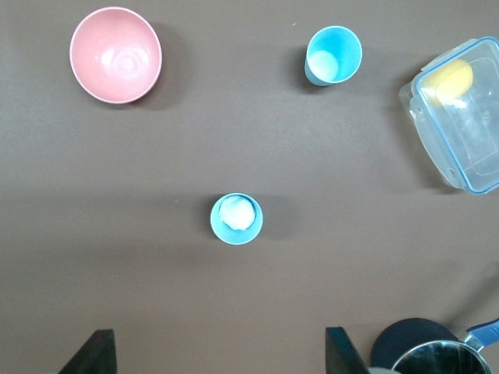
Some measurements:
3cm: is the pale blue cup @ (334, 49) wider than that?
yes

